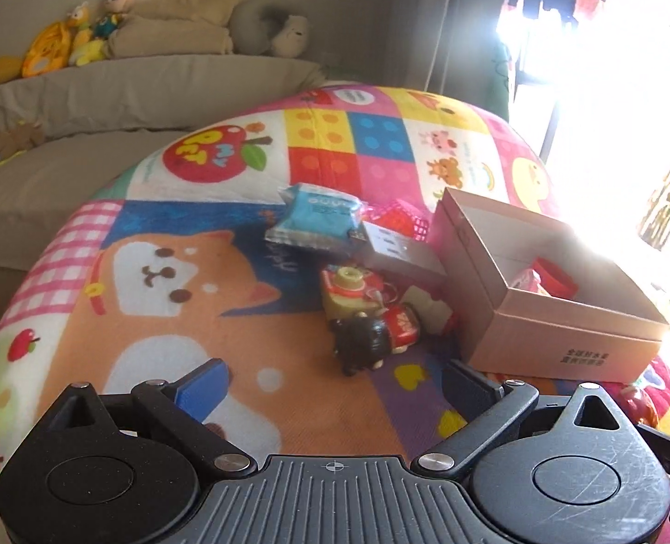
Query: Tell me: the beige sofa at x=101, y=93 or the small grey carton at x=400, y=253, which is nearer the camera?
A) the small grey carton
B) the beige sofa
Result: A
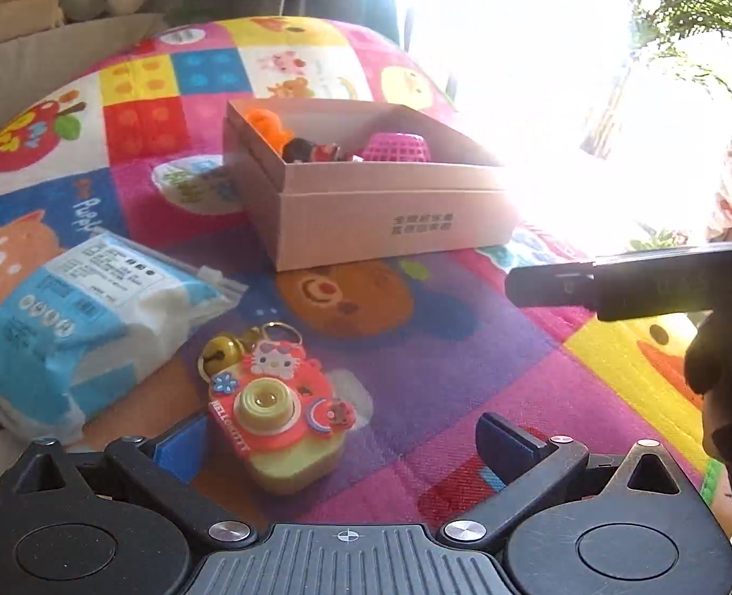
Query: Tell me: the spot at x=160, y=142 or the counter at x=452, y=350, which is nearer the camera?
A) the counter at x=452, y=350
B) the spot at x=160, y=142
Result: A
